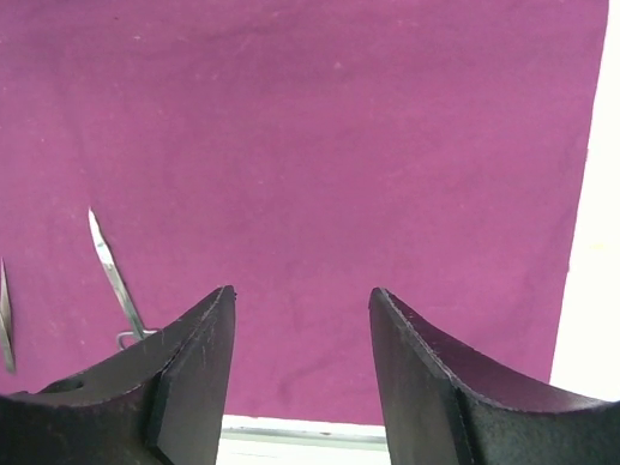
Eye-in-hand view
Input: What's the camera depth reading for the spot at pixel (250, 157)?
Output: 298mm
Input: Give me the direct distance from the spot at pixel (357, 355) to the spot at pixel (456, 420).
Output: 292mm
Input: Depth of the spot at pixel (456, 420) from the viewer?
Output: 65mm
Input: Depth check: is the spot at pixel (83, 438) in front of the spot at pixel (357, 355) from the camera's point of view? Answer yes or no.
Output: yes
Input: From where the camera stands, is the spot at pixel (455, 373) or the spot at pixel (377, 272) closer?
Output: the spot at pixel (455, 373)
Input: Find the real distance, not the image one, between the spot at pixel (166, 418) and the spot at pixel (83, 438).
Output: 28mm
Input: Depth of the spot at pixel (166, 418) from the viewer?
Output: 75mm
